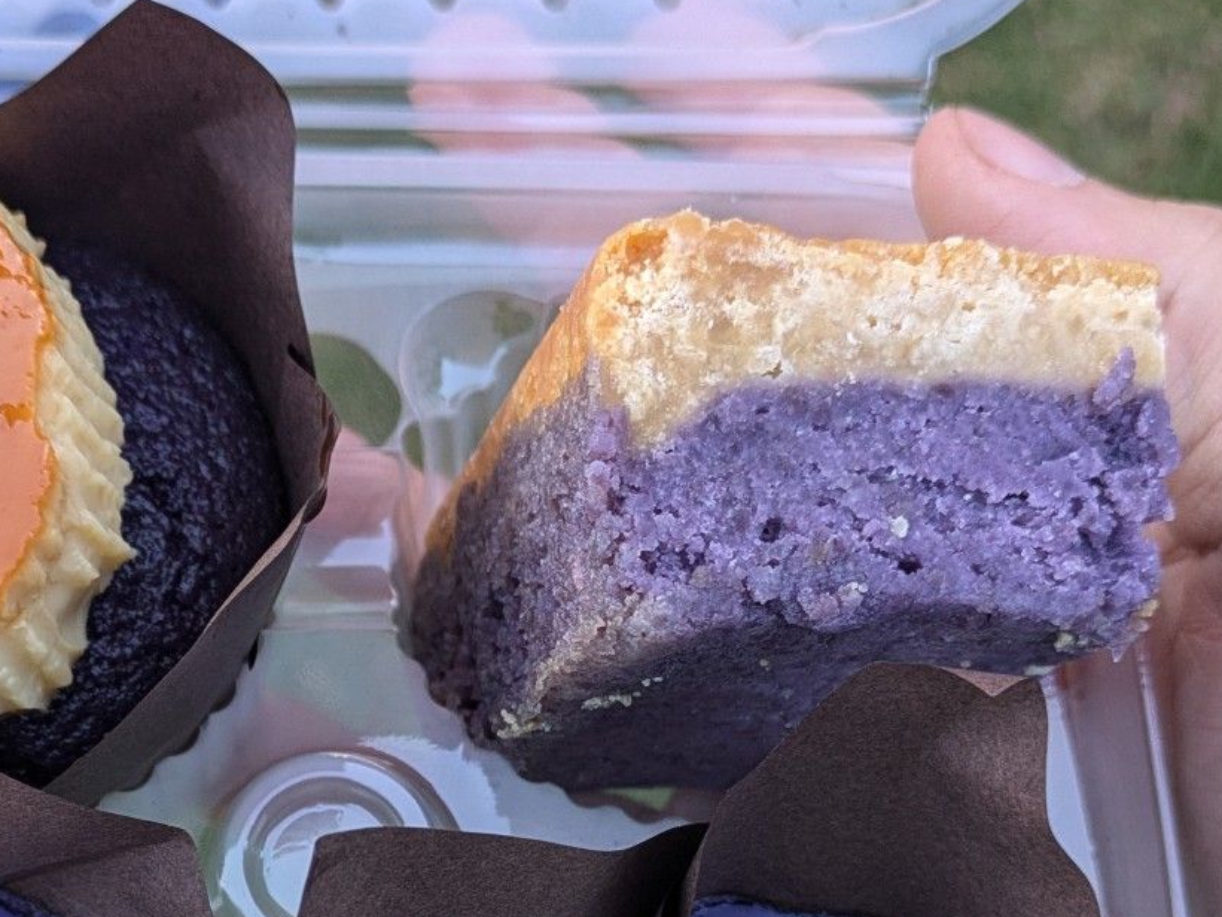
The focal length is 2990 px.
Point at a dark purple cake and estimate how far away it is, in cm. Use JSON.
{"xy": [792, 490], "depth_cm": 26.8}
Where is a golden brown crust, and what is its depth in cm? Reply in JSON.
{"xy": [822, 320], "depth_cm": 26.5}
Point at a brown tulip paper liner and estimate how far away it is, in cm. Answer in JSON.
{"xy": [810, 847], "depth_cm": 27.9}
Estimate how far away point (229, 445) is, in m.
0.294
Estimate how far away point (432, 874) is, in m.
0.266
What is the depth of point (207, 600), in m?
0.290
